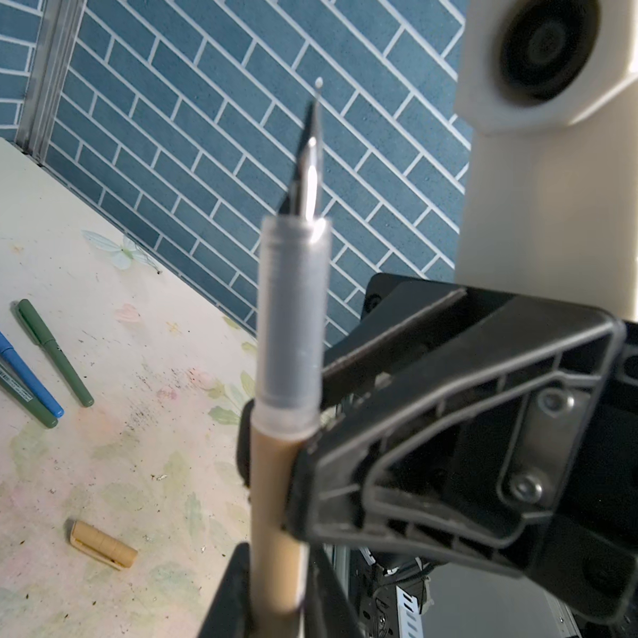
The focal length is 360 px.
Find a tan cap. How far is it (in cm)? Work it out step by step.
Location: (104, 545)
Edges: (71, 530), (133, 563)
Size in the image = √((133 - 71)² + (563 - 530)²) = 70 px
Real size ≈ 5.7 cm
Distance from the camera = focal length × real size / size in the image = 360 × 5.7 / 70 = 29.3 cm
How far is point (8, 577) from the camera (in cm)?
25.7
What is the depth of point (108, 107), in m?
0.586
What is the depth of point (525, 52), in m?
0.076
